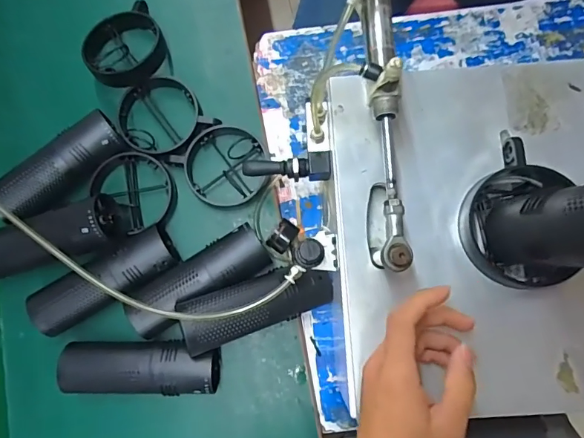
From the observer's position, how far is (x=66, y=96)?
58.9 cm

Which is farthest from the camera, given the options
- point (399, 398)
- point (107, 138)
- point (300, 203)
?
point (300, 203)

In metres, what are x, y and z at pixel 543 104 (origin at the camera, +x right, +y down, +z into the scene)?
(0.225, -0.102, 0.397)

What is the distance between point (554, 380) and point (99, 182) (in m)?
0.504

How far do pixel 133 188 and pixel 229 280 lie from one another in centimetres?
17.8

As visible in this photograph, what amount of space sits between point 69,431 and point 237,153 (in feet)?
1.261

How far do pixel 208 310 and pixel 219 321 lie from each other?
1.5 cm

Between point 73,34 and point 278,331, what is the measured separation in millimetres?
488

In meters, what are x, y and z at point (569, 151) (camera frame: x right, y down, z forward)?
(0.242, -0.058, 0.388)

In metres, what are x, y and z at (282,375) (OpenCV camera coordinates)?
(-0.012, 0.179, 0.495)

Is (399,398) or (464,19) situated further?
(464,19)

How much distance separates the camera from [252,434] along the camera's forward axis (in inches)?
19.17

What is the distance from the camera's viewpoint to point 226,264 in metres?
0.469

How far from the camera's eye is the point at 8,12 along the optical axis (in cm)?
58.6

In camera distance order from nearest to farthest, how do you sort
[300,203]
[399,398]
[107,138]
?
[399,398] → [107,138] → [300,203]

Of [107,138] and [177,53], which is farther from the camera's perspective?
[177,53]

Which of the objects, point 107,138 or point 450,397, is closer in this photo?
point 450,397

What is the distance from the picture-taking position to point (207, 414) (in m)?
0.494

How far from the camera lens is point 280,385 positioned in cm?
49.3

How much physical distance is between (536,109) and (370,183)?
0.164 metres

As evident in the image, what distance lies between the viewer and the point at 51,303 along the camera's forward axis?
476 millimetres

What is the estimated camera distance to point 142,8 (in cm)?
56.0

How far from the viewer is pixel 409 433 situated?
28.3 cm
